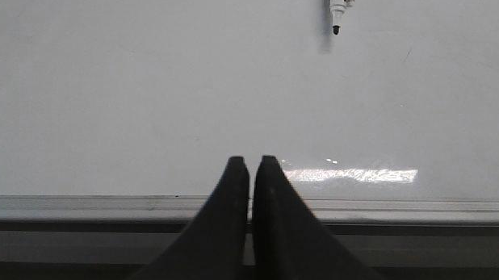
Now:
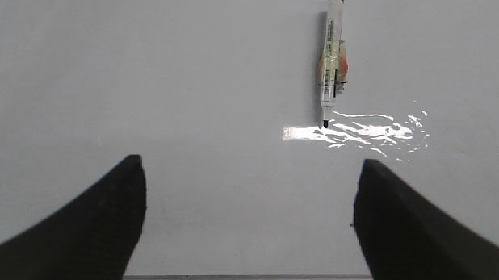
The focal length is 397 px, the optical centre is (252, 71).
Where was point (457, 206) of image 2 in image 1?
[485, 121]
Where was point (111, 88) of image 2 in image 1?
out of view
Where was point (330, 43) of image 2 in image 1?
out of view
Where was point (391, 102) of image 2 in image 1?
[405, 14]
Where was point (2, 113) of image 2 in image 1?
out of view
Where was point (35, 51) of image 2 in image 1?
out of view
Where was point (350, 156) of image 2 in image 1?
[363, 68]
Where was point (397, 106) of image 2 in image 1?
[413, 19]
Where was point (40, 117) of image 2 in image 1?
[25, 25]
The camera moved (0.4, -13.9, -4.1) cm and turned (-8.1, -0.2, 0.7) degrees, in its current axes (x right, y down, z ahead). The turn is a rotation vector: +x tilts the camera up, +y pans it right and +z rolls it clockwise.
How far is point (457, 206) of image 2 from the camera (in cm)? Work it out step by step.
Same point in image 1: (485, 121)
Lens distortion: small
Without the rotation = (485, 121) rotated by (8.1, 0.2, -0.7) degrees = (485, 62)
Shift in y = 62 - 206 = -144 px
Pixels from centre = 62 - 71 = -9 px
Depth = (focal length × move down - pixels from centre × move ahead) / shift = (397 × (-13.9) - (-9) × (-4.1)) / (-144) = (-5518.3 - 36.9) / (-144) = -5555.2 / (-144) = 38.6 cm
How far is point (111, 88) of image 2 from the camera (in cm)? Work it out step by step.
Same point in image 1: out of view, so can't triangulate
Depth ≈ 41.2 cm
